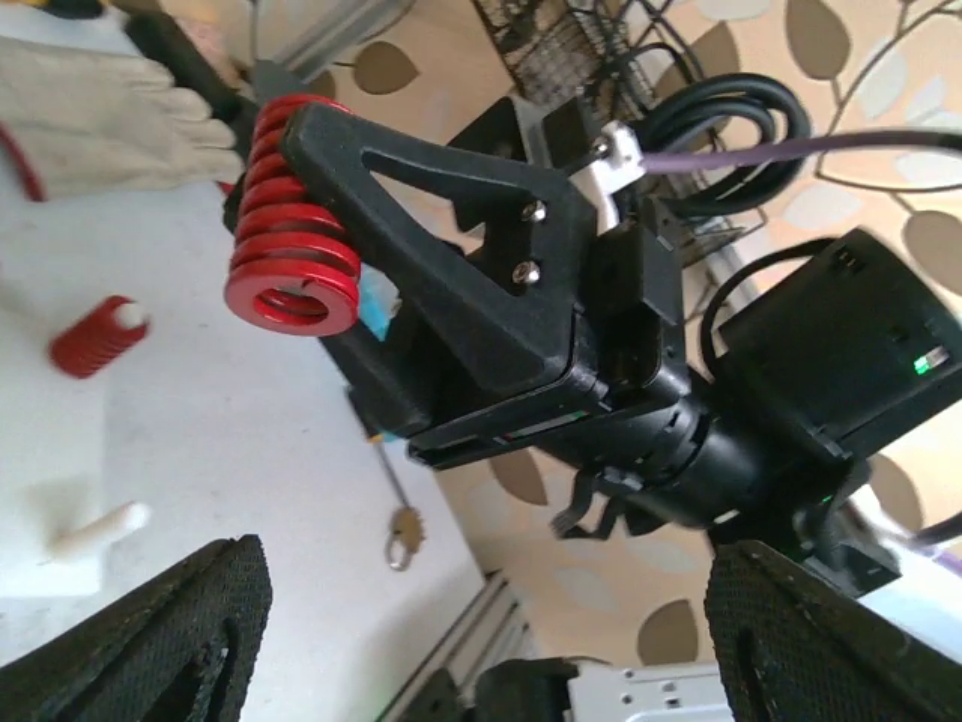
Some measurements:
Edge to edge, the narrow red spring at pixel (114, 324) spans 2.7 cm.
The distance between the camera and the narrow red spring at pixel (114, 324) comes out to 32.9 cm.
